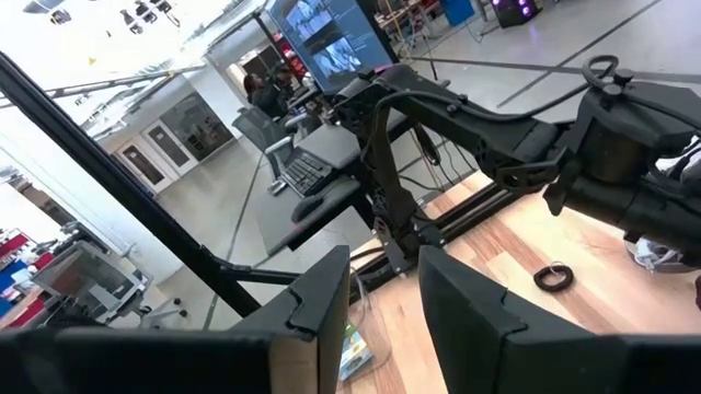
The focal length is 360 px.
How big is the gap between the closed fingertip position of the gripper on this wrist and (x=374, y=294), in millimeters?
672

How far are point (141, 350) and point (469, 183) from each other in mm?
888

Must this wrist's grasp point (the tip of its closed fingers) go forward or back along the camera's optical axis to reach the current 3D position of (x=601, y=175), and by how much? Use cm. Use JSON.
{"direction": "forward", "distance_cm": 20.0}

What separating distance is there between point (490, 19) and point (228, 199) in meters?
4.398

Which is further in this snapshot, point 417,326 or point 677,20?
point 677,20

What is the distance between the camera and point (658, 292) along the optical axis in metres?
0.449

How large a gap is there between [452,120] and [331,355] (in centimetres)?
36.9

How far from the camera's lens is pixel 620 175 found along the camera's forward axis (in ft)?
0.986

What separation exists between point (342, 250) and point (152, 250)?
4.038 meters

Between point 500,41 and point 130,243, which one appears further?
point 500,41

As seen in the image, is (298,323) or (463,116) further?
(463,116)

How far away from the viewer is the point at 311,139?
1584 mm

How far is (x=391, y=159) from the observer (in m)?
0.610

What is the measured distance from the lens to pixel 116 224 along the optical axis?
3466mm

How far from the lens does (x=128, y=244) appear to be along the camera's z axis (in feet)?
11.432

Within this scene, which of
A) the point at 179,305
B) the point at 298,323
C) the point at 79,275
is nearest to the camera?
the point at 298,323

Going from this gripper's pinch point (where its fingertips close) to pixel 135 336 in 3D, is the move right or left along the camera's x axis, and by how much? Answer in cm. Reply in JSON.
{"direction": "left", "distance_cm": 3.2}

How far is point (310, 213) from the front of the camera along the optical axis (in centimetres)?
110.5

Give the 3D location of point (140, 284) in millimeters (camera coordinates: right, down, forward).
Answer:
(-1822, 740, 3061)

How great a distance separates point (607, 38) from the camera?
9.430ft

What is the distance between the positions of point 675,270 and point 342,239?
2.263 m

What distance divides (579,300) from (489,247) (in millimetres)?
195

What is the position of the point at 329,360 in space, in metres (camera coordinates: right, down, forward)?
(-0.004, 0.032, 0.070)

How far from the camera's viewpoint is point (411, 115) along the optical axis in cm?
44.4

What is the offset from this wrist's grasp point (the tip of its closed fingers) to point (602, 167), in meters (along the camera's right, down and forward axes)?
(0.207, -0.045, 0.194)

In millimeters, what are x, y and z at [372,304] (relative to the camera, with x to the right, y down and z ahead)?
(46, 219, 735)

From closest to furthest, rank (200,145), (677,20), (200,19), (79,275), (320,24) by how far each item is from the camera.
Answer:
(320,24)
(677,20)
(79,275)
(200,19)
(200,145)
